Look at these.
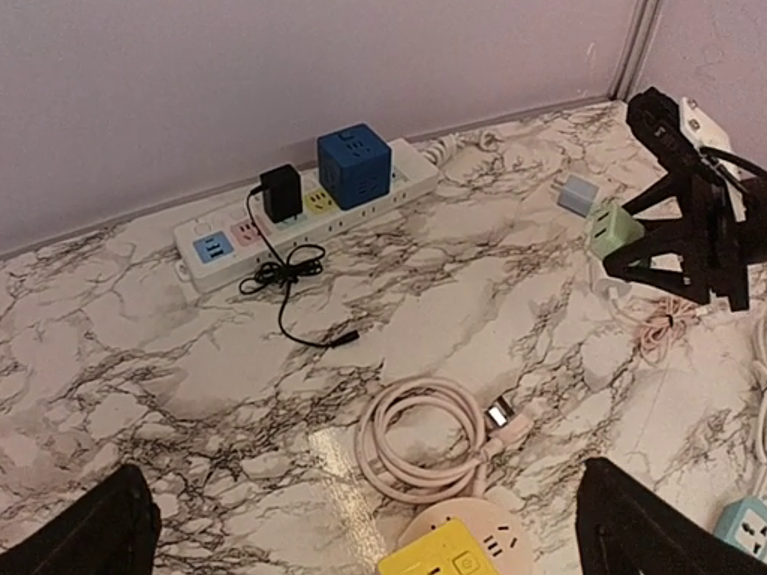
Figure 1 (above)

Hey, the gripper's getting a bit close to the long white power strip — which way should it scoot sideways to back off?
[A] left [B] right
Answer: [B]
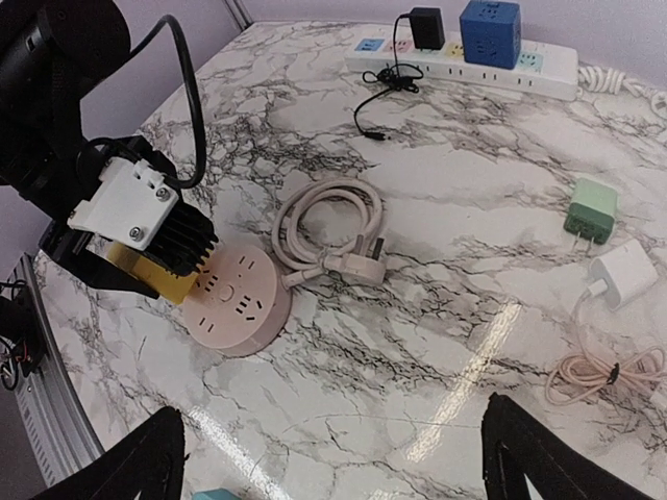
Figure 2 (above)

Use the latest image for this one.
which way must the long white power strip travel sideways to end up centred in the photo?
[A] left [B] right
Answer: [A]
